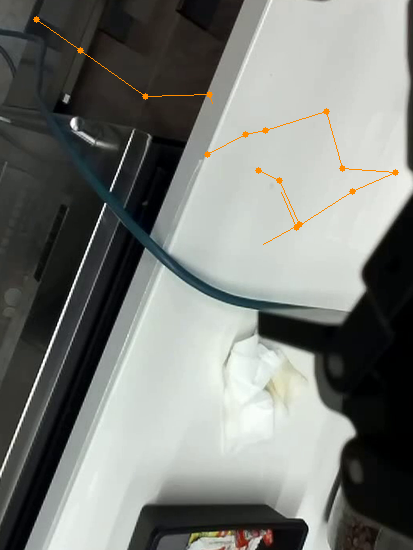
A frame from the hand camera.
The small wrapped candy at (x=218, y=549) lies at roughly 56.1 cm from the camera.
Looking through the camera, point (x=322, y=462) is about 62.1 cm away.
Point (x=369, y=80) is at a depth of 51.2 cm.
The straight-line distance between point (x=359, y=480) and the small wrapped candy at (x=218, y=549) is 50.9 cm.
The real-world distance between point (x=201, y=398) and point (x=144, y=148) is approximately 22.2 cm.
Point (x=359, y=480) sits 10.4 cm from the camera.
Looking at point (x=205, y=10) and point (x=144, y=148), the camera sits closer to point (x=144, y=148).
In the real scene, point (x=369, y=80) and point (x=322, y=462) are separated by 38.8 cm, point to point.
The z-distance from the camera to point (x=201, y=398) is 51.8 cm.
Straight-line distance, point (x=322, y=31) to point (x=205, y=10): 94.0 cm.
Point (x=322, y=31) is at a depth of 47.4 cm.
